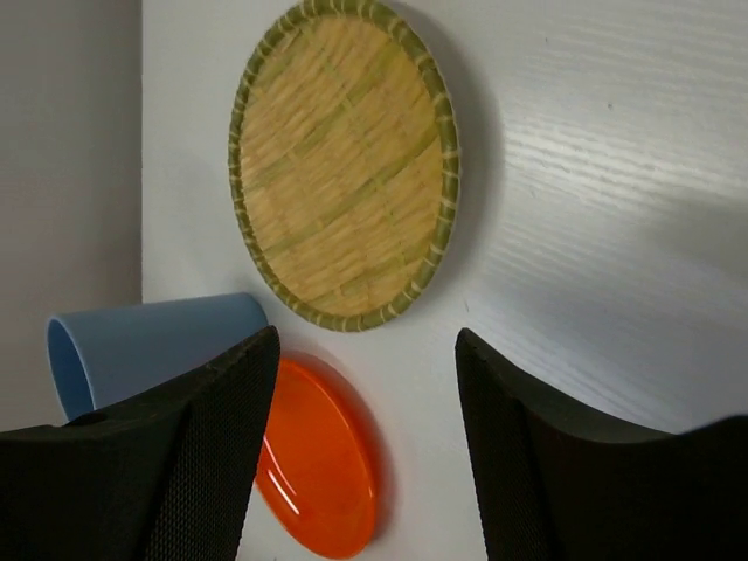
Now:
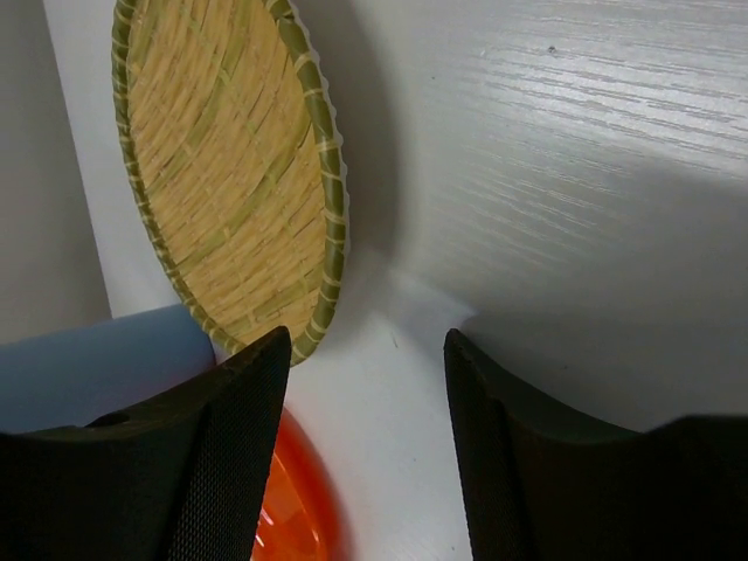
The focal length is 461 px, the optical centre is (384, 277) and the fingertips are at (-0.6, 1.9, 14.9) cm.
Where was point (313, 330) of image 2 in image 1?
[412, 290]
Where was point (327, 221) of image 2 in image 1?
[441, 205]
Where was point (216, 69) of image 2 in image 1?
[340, 98]
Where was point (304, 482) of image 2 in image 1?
[360, 443]
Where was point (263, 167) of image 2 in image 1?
[370, 172]
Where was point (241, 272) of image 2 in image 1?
[331, 255]
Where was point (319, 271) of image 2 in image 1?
[424, 245]
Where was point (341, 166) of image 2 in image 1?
[459, 169]
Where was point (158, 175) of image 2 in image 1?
[257, 177]
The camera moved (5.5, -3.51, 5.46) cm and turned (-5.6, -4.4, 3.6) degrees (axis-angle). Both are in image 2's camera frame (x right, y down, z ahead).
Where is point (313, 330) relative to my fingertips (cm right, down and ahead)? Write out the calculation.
Match in image 1: (412, 290)
Lens distortion: small
Corrected for the turn = (412, 290) rotated by (5.6, 4.4, -3.6) degrees = (447, 242)
Disparity in x = 447 − 313 = 134 px
Pixels from centre = 447 − 384 = 63 px
Depth = (focal length × move right − pixels from centre × move ahead) / disparity = (461 × 5.5 − 63 × 5.46) / 134 = (2535.5 − 343.98) / 134 = 2191.52 / 134 = 16.4 cm
Right of the camera = (x − centre x) × depth / focal length = (313 − 384) × 16.4 / 461 = -2.5 cm
Down from the camera = (y − centre y) × depth / focal length = (330 − 277) × 16.4 / 461 = 1.9 cm
From the fingertips = (right, down, depth) − fingertips = (-2.5, 1.9, 16.4) − (-0.6, 1.9, 14.9) = (-1.9, 0.0, 1.5) cm
Between the fingers? maybe
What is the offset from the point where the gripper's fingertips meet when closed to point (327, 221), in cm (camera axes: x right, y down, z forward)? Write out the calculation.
Match in image 1: (441, 205)
Lens distortion: small
Corrected for the turn = (441, 205) rotated by (5.6, 4.4, -3.6) degrees = (473, 152)
Disparity in x = 473 − 327 = 146 px
Pixels from centre = 473 − 384 = 89 px
Depth = (focal length × move right − pixels from centre × move ahead) / disparity = (461 × 5.5 − 89 × 5.46) / 146 = (2535.5 − 485.94) / 146 = 2049.56 / 146 = 14.0 cm
Right of the camera = (x − centre x) × depth / focal length = (327 − 384) × 14.0 / 461 = -1.7 cm
Down from the camera = (y − centre y) × depth / focal length = (221 − 277) × 14.0 / 461 = -1.7 cm
From the fingertips = (right, down, depth) − fingertips = (-1.7, -1.7, 14.0) − (-0.6, 1.9, 14.9) = (-1.1, -3.6, -0.9) cm
Between the fingers? no
